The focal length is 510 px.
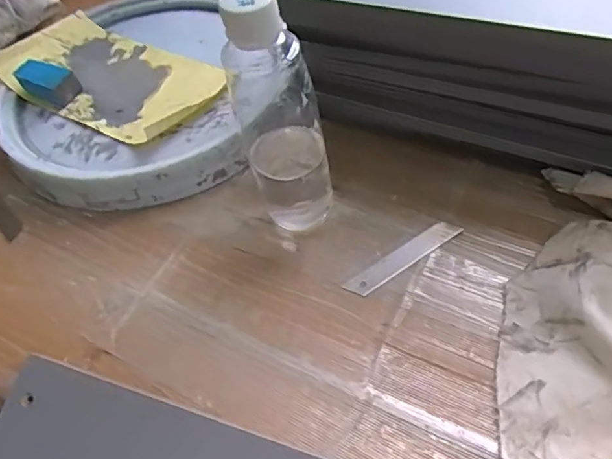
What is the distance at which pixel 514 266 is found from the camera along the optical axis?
1.204 ft

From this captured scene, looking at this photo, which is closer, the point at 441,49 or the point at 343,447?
the point at 343,447

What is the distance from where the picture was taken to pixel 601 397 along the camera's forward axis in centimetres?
30.7

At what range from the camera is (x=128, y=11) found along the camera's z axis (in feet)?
1.933

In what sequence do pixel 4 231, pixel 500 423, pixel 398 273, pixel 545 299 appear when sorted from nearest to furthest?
pixel 500 423
pixel 545 299
pixel 398 273
pixel 4 231

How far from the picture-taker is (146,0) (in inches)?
23.76

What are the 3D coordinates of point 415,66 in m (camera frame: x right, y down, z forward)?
(0.110, -0.162, 0.501)

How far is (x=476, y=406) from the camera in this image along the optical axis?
31.8 cm

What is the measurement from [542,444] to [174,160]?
0.347 m

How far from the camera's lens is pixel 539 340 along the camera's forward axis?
0.333 meters

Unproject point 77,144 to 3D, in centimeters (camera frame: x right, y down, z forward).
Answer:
(-20.6, -7.7, 48.3)

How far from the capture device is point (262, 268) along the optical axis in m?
0.412

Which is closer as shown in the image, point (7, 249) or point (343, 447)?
point (343, 447)

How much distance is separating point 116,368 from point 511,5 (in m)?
0.472

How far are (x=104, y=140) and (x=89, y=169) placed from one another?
40mm

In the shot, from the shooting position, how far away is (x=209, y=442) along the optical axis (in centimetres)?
39.0

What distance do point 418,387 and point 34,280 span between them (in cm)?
31.9

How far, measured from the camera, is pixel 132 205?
455mm

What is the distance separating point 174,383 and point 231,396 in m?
0.042

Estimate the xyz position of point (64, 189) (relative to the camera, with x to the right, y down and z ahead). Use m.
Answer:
(-0.203, -0.034, 0.452)

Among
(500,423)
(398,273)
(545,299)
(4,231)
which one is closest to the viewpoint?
(500,423)

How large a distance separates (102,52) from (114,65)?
0.030 metres

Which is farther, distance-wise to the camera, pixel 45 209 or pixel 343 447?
pixel 45 209
